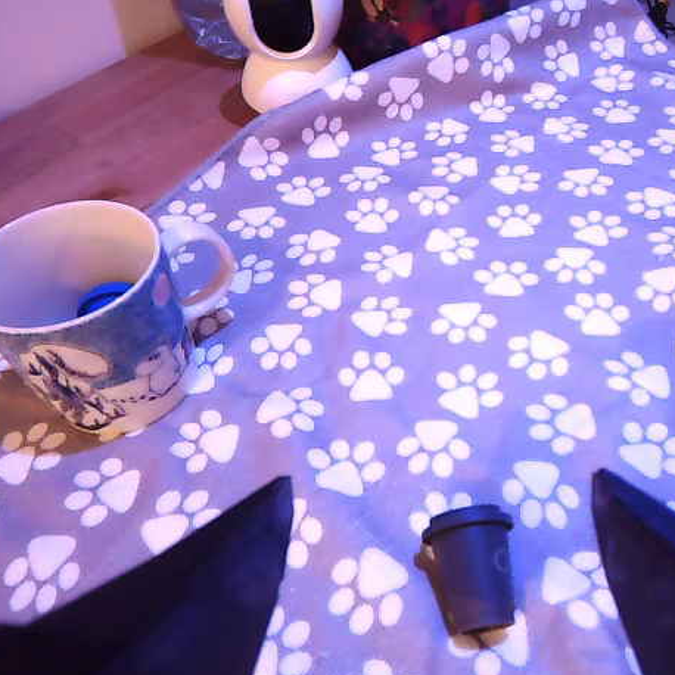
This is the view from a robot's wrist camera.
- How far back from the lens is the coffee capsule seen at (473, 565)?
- 24.3 cm
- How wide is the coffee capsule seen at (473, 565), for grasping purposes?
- 2.7 cm
